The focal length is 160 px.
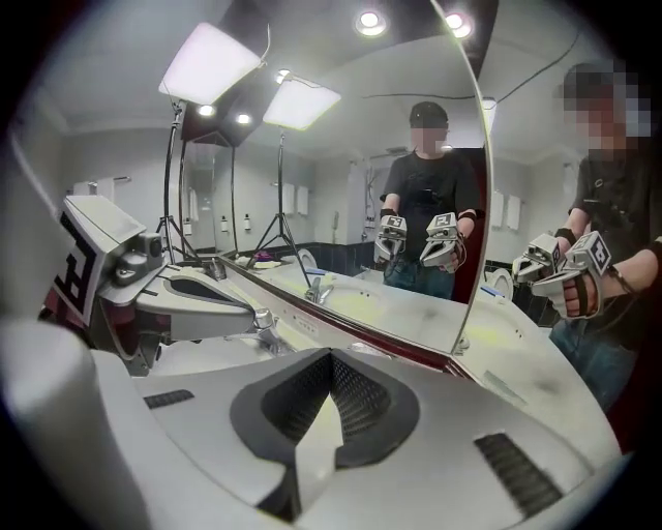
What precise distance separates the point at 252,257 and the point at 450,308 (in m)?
1.183

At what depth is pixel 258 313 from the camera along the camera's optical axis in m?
0.402

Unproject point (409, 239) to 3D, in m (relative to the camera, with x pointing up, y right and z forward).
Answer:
(0.150, 0.405, 0.779)

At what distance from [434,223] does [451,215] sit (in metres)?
0.057

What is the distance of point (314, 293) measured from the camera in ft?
1.893

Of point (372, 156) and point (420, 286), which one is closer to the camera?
point (420, 286)

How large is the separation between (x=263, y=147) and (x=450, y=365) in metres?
2.153

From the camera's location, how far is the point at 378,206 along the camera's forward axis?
2285mm

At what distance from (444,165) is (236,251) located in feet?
5.850

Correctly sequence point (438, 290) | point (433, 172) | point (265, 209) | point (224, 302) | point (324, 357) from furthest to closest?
point (265, 209), point (438, 290), point (433, 172), point (224, 302), point (324, 357)

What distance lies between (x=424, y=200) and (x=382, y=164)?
5.794 feet

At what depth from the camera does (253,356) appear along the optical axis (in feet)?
1.235

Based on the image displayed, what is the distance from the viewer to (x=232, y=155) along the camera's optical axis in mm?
1195

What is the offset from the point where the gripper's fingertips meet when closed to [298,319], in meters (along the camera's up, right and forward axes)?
(-0.111, -0.104, 0.365)

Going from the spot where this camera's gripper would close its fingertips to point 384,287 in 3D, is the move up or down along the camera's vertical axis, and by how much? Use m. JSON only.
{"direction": "down", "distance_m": 0.065}

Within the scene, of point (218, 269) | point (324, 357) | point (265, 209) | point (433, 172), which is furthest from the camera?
point (265, 209)

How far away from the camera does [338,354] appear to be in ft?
0.317

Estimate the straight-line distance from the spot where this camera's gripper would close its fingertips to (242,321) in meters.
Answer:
0.079

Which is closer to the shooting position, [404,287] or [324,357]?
[324,357]

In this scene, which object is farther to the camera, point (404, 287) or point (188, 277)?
point (404, 287)

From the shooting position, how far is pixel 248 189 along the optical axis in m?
1.420

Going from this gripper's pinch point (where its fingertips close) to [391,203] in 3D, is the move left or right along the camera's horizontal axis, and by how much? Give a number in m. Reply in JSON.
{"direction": "right", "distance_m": 0.317}

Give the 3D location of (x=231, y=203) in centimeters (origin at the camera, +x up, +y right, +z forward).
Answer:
(64.6, -102.8, 133.4)

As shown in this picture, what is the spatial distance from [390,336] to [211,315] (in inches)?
11.66

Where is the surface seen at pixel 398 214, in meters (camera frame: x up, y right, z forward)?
(0.291, 0.359, 0.794)

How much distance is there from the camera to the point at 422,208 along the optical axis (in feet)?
2.309

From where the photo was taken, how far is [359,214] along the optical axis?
215.9 cm
